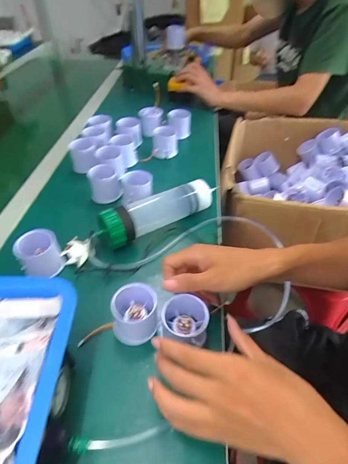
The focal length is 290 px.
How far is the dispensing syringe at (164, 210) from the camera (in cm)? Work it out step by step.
Edges: (97, 233), (212, 195)
Real size: about 20.0 cm
Apparent size = sqrt((212 - 97)^2 + (233 - 195)^2) = 121 px
Depth = focal length * real size / apparent size = 290 * 20.0 / 121 = 47.9 cm
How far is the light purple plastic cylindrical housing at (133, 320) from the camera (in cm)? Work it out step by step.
Edges: (134, 282), (134, 346)
Real size: about 7.8 cm
Apparent size = 346 - 282 = 64 px
Depth = focal length * real size / apparent size = 290 * 7.8 / 64 = 35.3 cm
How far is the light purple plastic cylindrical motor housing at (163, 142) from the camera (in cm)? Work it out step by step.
Edges: (165, 125), (165, 159)
Real size: about 7.7 cm
Apparent size = 159 - 125 = 34 px
Depth = focal length * real size / apparent size = 290 * 7.7 / 34 = 65.7 cm
